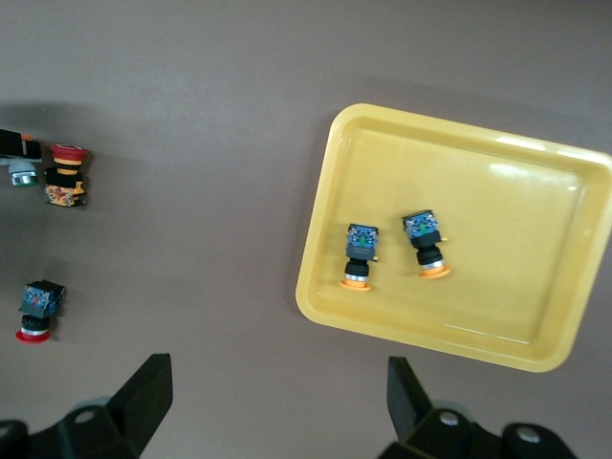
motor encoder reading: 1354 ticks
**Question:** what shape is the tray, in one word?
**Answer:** rectangular

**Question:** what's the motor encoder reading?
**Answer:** 1354 ticks

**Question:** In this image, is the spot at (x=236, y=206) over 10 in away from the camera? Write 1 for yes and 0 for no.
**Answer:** 1

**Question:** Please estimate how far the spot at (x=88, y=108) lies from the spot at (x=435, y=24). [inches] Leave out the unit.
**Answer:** 17.2

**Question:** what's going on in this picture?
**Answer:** two black gripper fingers are over a grey surface with a yellow tray holding two small blue and black pieces, and a few similar pieces lie off to the left.

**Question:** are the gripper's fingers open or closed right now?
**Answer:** open, spread apart

